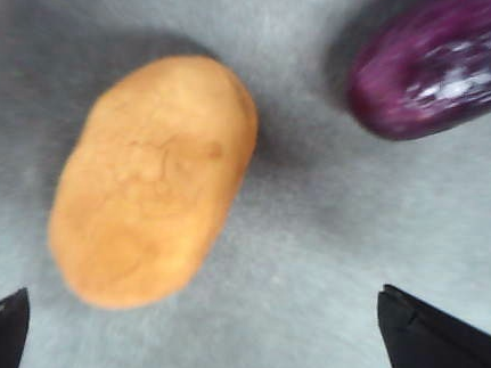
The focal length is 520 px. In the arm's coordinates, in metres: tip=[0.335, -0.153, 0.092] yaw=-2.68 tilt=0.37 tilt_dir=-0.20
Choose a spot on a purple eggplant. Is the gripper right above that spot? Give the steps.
Purple eggplant: at (479, 46)
Going straight down, the gripper lands at: (264, 241)
Offset right in the image ≈ 0.068 m
Offset up in the image ≈ 0.068 m
Image right, in the arm's axes = (cos(yaw), sin(yaw)) = (cos(-2.68), sin(-2.68)) = (-0.895, -0.445)
Image up, in the arm's axes = (-sin(yaw), cos(yaw)) = (0.445, -0.895)
Move = offset right × image right + offset up × image up = 0.068 × (-0.895, -0.445) + 0.068 × (0.445, -0.895) = (-0.031, -0.091) m
New position = tip + move = (0.335, -0.153) + (-0.031, -0.091) = (0.304, -0.244) m
Distance to move = √((-0.031)² + (-0.091)²) = 0.096 m
Lined up (within 0.02 m)? 0.096 ≥ 0.02, so no
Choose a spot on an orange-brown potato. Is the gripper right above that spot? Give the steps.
Orange-brown potato: at (155, 168)
Going straight down, the gripper lands at: (264, 241)
Offset right in the image ≈ -0.022 m
Offset up in the image ≈ 0.033 m
Image right, in the arm's axes = (cos(yaw), sin(yaw)) = (cos(-2.68), sin(-2.68)) = (-0.895, -0.445)
Image up, in the arm's axes = (-sin(yaw), cos(yaw)) = (0.445, -0.895)
Move = offset right × image right + offset up × image up = -0.022 × (-0.895, -0.445) + 0.033 × (0.445, -0.895) = (0.034, -0.020) m
New position = tip + move = (0.335, -0.153) + (0.034, -0.020) = (0.369, -0.173) m
Distance to move = √(0.034² + (-0.020)²) = 0.039 m
Lined up (within 0.02 m)? 0.039 ≥ 0.02, so no
